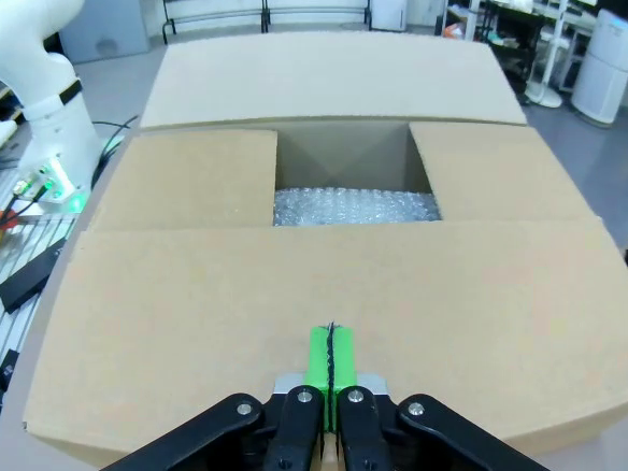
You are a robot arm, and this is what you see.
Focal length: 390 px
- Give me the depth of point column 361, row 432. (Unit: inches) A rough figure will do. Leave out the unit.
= 3
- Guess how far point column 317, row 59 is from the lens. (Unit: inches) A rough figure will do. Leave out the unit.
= 13
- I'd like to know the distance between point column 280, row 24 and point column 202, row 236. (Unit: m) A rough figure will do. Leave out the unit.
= 3.83
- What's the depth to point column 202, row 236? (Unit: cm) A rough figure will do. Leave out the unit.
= 21
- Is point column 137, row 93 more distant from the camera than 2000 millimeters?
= yes
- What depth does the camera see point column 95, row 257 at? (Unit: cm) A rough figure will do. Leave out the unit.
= 20
